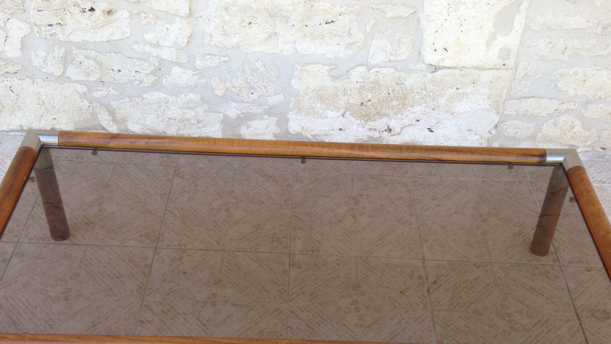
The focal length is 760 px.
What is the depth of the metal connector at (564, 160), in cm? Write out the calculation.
Endpoints: (545, 162), (582, 162)
True size ~ 8.6 cm
Size in pixels = 582 - 545 = 37 px
Depth = focal length * true size / size in pixels = 760 * 8.6 / 37 = 176.6 cm
